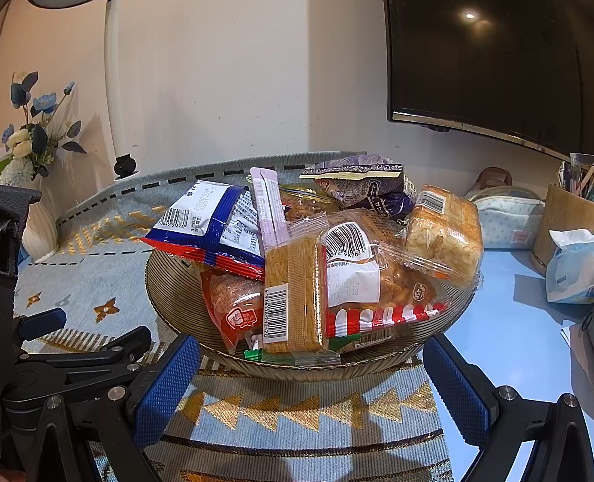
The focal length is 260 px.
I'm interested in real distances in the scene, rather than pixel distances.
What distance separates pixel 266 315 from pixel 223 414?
7.8 cm

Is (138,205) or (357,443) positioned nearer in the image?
(357,443)

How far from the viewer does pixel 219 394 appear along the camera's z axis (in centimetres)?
15.5

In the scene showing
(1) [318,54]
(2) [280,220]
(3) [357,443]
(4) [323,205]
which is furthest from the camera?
(1) [318,54]

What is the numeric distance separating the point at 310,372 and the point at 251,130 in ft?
1.097

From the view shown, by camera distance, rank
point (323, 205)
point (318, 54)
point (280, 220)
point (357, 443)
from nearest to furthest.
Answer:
point (357, 443) < point (280, 220) < point (323, 205) < point (318, 54)

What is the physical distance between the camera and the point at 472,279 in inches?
4.98

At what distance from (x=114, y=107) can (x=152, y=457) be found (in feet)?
1.264

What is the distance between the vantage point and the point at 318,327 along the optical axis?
0.410 ft

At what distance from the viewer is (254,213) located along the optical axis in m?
0.194

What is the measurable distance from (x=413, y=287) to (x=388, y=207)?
3.29 inches

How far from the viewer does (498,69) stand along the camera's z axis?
0.198 metres

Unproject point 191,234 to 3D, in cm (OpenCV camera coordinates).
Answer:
(-6.9, -0.5, 16.6)

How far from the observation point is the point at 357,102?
33.0 centimetres

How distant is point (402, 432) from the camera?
121 millimetres

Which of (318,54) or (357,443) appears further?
(318,54)

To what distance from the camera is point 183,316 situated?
16.9 centimetres

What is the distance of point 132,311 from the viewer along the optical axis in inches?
9.08

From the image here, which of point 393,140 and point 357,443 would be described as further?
point 393,140

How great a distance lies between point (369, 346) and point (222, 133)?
0.337 metres

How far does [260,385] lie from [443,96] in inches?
12.94

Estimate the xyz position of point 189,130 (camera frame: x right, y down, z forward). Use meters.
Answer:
(-0.162, -0.167, 0.353)

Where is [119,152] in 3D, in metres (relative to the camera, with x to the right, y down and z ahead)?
(-0.249, -0.127, 0.297)
